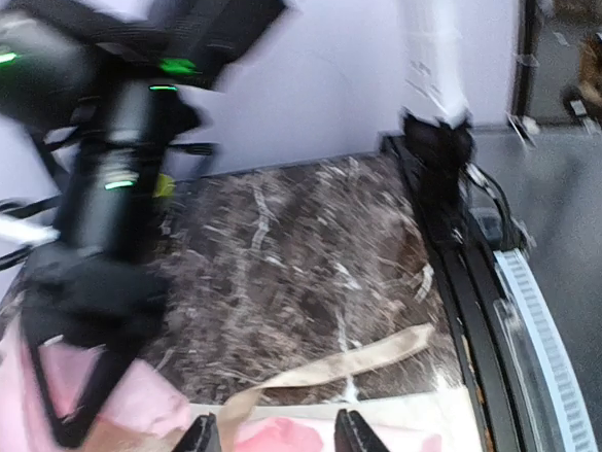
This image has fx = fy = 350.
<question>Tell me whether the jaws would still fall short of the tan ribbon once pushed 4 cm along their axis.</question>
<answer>Yes.</answer>
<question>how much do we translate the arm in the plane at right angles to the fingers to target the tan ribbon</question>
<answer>Left 13 cm, then down 17 cm.</answer>
